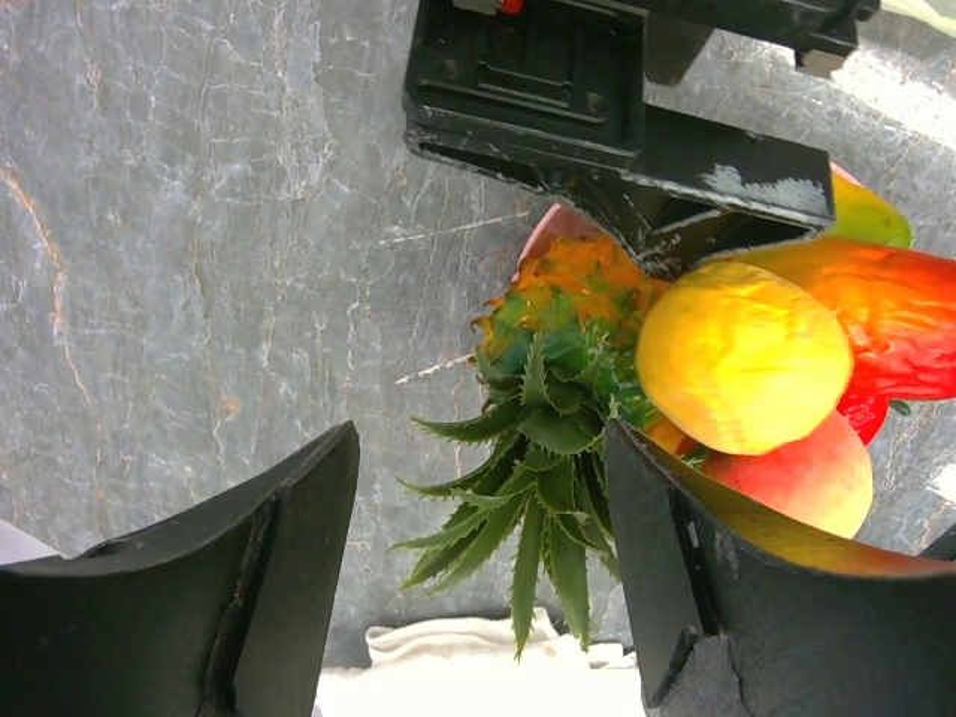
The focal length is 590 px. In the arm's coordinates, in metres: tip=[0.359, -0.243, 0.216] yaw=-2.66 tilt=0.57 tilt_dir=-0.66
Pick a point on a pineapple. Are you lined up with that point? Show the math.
Pineapple: at (569, 332)
Spot straight below the gripper: (520, 365)
Error right in the image ≈ 0.011 m
Error up in the image ≈ -0.001 m
Image right, in the arm's axes = (cos(yaw), sin(yaw)) = (cos(-2.66), sin(-2.66)) = (-0.886, -0.463)
Image up, in the arm's axes = (-sin(yaw), cos(yaw)) = (0.463, -0.886)
Move = error right × image right + error up × image up = 0.011 × (-0.886, -0.463) + (-0.001) × (0.463, -0.886) = (-0.010, -0.004) m
Goal = tip + move = (0.359, -0.243) + (-0.010, -0.004) = (0.349, -0.247) m
Distance to move = √((-0.010)² + (-0.004)²) = 0.011 m
Lined up (within 0.02 m)? 0.011 < 0.02, so yes
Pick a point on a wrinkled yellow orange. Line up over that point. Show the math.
Wrinkled yellow orange: at (744, 359)
Spot straight below the gripper: (520, 365)
Error right in the image ≈ 0.068 m
Error up in the image ≈ 0.009 m
Image right, in the arm's axes = (cos(yaw), sin(yaw)) = (cos(-2.66), sin(-2.66)) = (-0.886, -0.463)
Image up, in the arm's axes = (-sin(yaw), cos(yaw)) = (0.463, -0.886)
Move = error right × image right + error up × image up = 0.068 × (-0.886, -0.463) + 0.009 × (0.463, -0.886) = (-0.056, -0.039) m
Goal = tip + move = (0.359, -0.243) + (-0.056, -0.039) = (0.303, -0.282) m
Distance to move = √((-0.056)² + (-0.039)²) = 0.068 m
Lined up to begin with (within 0.02 m)? 0.068 ≥ 0.02, so no
